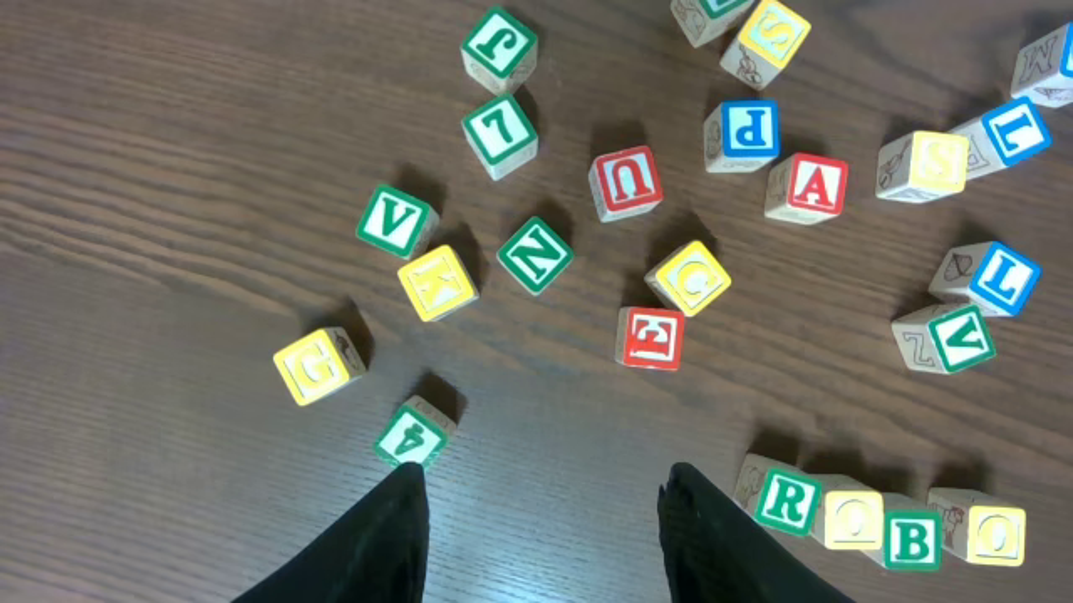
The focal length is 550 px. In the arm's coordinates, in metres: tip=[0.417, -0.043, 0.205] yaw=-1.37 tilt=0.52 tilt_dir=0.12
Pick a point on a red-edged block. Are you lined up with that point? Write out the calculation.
Red-edged block: pixel (624, 176)
Spot straight below the gripper: (521, 383)
Offset right in the image ~ 0.052 m
Offset up in the image ~ 0.109 m
Image right, in the arm's axes = (cos(yaw), sin(yaw)) = (cos(-1.37), sin(-1.37)) = (0.199, -0.980)
Image up, in the arm's axes = (-sin(yaw), cos(yaw)) = (0.980, 0.199)
Move = offset right * image right + offset up * image up = 0.052 * (0.199, -0.980) + 0.109 * (0.980, 0.199) = (0.117, -0.029) m
Target = tip + move = (0.417, -0.043) + (0.117, -0.029) = (0.534, -0.072) m
Length of the move = sqrt(0.117**2 + (-0.029)**2) = 0.121 m
Lined up (within 0.02 m)? 0.121 >= 0.02, so no
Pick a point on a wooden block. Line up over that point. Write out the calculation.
Wooden block: pixel (319, 362)
Spot straight below the gripper: (521, 383)
Offset right in the image ~ -0.102 m
Offset up in the image ~ 0.013 m
Image right, in the arm's axes = (cos(yaw), sin(yaw)) = (cos(-1.37), sin(-1.37)) = (0.199, -0.980)
Image up, in the arm's axes = (-sin(yaw), cos(yaw)) = (0.980, 0.199)
Move = offset right * image right + offset up * image up = -0.102 * (0.199, -0.980) + 0.013 * (0.980, 0.199) = (-0.008, 0.103) m
Target = tip + move = (0.417, -0.043) + (-0.008, 0.103) = (0.409, 0.060) m
Length of the move = sqrt((-0.008)**2 + 0.103**2) = 0.103 m
Lined up already (within 0.02 m)? 0.103 >= 0.02, so no
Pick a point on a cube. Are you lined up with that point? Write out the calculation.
Cube: pixel (984, 275)
Spot straight below the gripper: (521, 383)
Offset right in the image ~ 0.242 m
Offset up in the image ~ 0.060 m
Image right, in the arm's axes = (cos(yaw), sin(yaw)) = (cos(-1.37), sin(-1.37)) = (0.199, -0.980)
Image up, in the arm's axes = (-sin(yaw), cos(yaw)) = (0.980, 0.199)
Move = offset right * image right + offset up * image up = 0.242 * (0.199, -0.980) + 0.060 * (0.980, 0.199) = (0.107, -0.225) m
Target = tip + move = (0.417, -0.043) + (0.107, -0.225) = (0.524, -0.268) m
Length of the move = sqrt(0.107**2 + (-0.225)**2) = 0.249 m
Lined up (within 0.02 m)? 0.249 >= 0.02, so no
